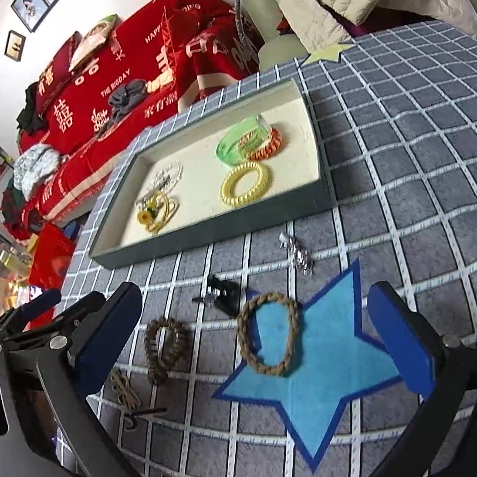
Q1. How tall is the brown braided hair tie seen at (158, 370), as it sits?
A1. I'd say 1.8 centimetres.

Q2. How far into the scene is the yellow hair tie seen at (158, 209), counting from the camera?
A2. It's 33.0 centimetres away.

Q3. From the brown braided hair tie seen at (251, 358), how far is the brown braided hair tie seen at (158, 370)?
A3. Around 8.6 centimetres, point to point.

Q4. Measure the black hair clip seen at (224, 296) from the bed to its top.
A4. I'd say 1.9 centimetres.

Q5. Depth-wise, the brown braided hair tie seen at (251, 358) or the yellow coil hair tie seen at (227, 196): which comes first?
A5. Pretty sure it's the brown braided hair tie.

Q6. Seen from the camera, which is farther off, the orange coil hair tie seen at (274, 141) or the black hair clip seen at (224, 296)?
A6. The orange coil hair tie is deeper.

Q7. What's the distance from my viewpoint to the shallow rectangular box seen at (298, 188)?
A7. That's 19.3 centimetres.

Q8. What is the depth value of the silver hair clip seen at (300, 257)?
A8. Its depth is about 19.6 centimetres.

